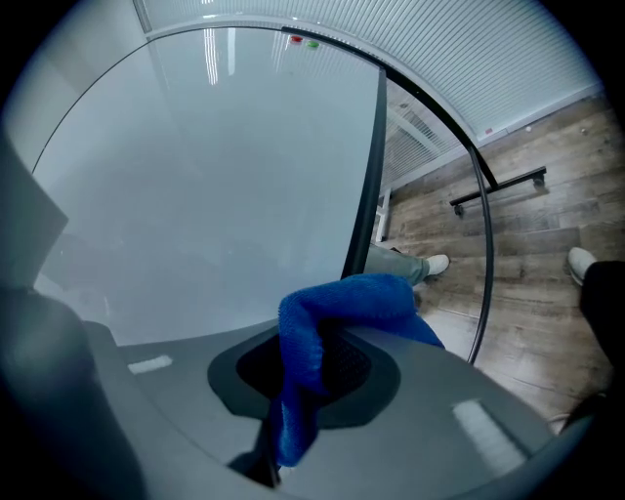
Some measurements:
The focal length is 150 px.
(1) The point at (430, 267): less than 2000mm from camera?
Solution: yep
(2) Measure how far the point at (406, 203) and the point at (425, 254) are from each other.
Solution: Close to 517mm.
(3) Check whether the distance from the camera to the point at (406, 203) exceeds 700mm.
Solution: yep
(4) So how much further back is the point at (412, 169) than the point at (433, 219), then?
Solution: My estimate is 197mm.
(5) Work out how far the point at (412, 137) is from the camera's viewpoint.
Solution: Roughly 789mm from the viewpoint.
